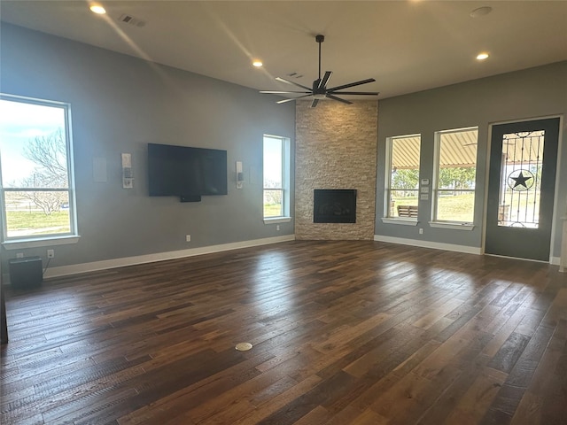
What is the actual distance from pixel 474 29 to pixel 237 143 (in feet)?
14.0

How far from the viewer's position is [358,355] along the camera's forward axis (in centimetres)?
241

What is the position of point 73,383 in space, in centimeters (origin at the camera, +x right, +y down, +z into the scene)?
(-134, 110, 205)

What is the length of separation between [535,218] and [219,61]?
6050 mm

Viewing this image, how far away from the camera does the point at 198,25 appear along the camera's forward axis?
13.3 ft

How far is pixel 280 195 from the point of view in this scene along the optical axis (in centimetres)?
762

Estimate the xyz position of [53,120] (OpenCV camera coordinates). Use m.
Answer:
(-3.25, -1.30, 4.52)

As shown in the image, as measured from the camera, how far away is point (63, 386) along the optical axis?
202 centimetres

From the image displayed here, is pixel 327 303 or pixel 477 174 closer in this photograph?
pixel 327 303

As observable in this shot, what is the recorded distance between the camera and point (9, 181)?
420 centimetres

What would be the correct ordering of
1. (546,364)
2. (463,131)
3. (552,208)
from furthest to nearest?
(463,131) > (552,208) > (546,364)

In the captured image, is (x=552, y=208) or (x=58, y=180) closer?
(x=58, y=180)

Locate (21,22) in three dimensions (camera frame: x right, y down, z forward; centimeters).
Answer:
(-327, -238, 400)

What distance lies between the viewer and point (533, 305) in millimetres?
3439

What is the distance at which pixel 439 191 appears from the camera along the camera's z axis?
6.78m

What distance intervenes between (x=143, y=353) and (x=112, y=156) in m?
3.58

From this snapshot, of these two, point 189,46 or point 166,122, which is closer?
point 189,46

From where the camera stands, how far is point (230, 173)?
647 centimetres

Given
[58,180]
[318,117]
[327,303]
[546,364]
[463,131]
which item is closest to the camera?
[546,364]

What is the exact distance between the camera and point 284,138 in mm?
7527

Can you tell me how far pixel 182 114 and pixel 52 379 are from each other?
457 cm

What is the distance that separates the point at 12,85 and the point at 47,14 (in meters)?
1.01

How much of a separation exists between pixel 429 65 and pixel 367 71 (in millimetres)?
1011
